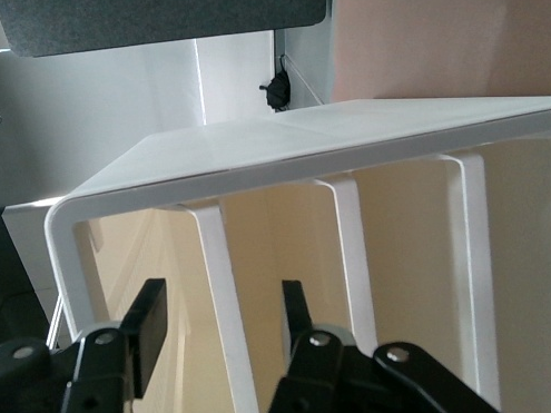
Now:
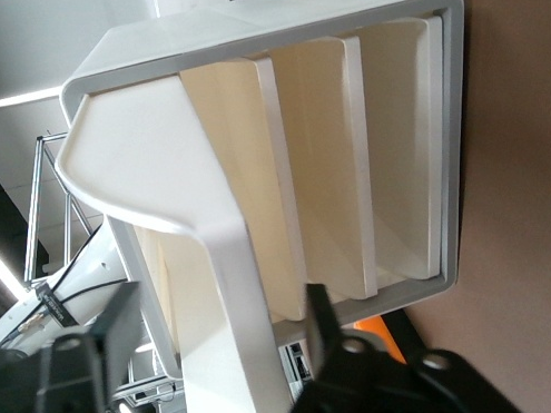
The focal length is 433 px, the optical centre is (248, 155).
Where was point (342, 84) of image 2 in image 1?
[451, 220]
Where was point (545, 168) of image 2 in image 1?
out of view
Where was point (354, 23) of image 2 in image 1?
[476, 137]
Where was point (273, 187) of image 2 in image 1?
hidden
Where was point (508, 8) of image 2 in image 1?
out of view
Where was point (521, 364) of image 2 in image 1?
out of view
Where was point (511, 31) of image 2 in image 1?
out of view
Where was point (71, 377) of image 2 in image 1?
on the gripper
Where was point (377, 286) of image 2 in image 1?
out of view
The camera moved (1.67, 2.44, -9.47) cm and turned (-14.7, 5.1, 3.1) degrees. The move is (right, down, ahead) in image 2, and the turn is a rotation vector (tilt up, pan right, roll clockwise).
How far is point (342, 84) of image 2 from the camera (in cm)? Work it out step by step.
Match in image 1: (451, 220)
Lens distortion: small
Corrected for the turn = (451, 220) rotated by (14.7, -5.1, -3.1) degrees = (405, 98)
Shift in x = 405 − 342 = 63 px
Pixels from centre = 405 − 248 = 157 px
Depth = (focal length × move right − pixels from centre × move ahead) / shift = (433 × 1.67 − 157 × (-9.47)) / 63 = (723.11 − (-1486.79)) / 63 = 2209.9 / 63 = 35.1 cm
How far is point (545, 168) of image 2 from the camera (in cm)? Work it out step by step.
Match in image 1: out of view, so can't triangulate
Depth ≈ 28.7 cm
